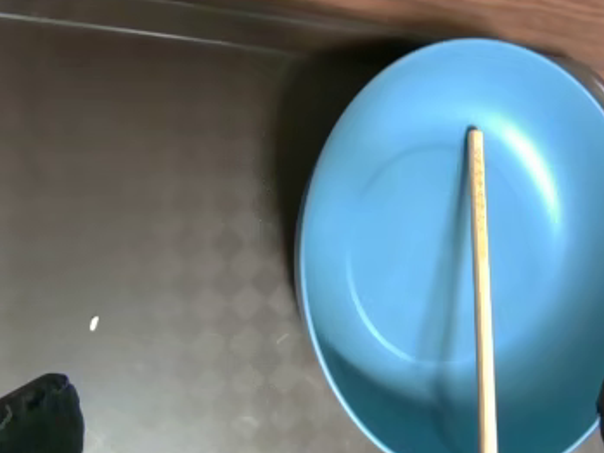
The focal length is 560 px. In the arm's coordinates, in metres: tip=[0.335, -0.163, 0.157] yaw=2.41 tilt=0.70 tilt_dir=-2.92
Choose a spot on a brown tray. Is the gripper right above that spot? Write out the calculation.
Brown tray: pixel (52, 133)
Where the gripper would land: (165, 311)
Error right in the picture: about -0.048 m
Error up in the picture: about 0.073 m
Picture right, in the arm's axes = (cos(yaw), sin(yaw)) = (cos(2.41), sin(2.41)) = (-0.744, 0.668)
Picture up, in the arm's axes = (-sin(yaw), cos(yaw)) = (-0.668, -0.744)
Move = error right * picture right + error up * picture up = -0.048 * (-0.744, 0.668) + 0.073 * (-0.668, -0.744) = (-0.013, -0.086) m
Target = tip + move = (0.335, -0.163) + (-0.013, -0.086) = (0.322, -0.249) m
Length of the move = sqrt((-0.013)^2 + (-0.086)^2) = 0.087 m
Lined up (within 0.02 m)? 0.087 >= 0.02, so no
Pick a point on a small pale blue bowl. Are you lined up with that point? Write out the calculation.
Small pale blue bowl: pixel (385, 236)
Where the gripper would land: (165, 311)
Error right in the picture: about 0.106 m
Error up in the picture: about 0.035 m
Picture right, in the arm's axes = (cos(yaw), sin(yaw)) = (cos(2.41), sin(2.41)) = (-0.744, 0.668)
Picture up, in the arm's axes = (-sin(yaw), cos(yaw)) = (-0.668, -0.744)
Move = error right * picture right + error up * picture up = 0.106 * (-0.744, 0.668) + 0.035 * (-0.668, -0.744) = (-0.102, 0.045) m
Target = tip + move = (0.335, -0.163) + (-0.102, 0.045) = (0.233, -0.118) m
Length of the move = sqrt((-0.102)^2 + 0.045^2) = 0.111 m
Lined up (within 0.02 m)? 0.111 >= 0.02, so no
